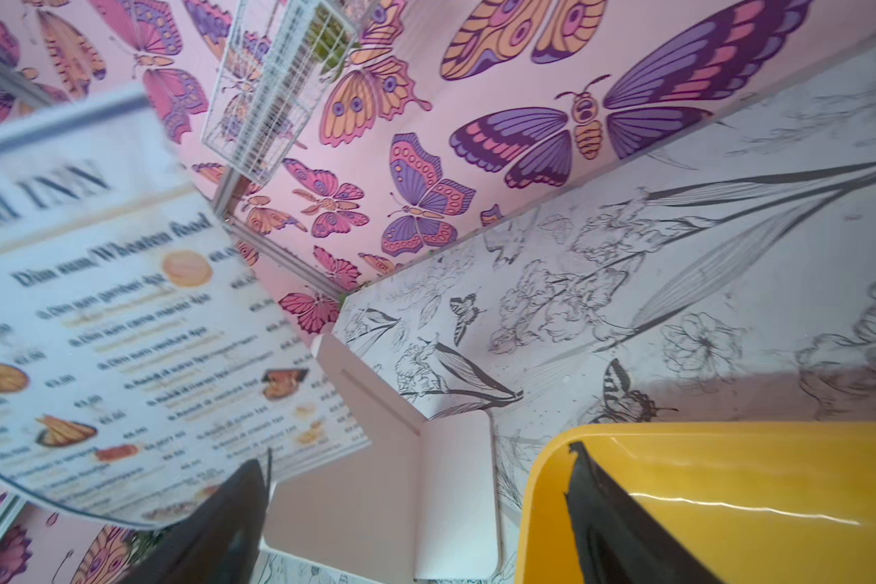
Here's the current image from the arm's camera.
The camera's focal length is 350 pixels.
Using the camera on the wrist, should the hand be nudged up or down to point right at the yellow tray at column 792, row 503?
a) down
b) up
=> a
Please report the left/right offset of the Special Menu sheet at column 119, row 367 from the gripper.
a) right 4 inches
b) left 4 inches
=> b
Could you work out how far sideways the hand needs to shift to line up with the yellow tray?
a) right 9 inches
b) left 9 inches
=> a
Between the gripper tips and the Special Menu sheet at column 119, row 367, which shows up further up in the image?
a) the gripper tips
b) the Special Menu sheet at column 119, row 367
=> b
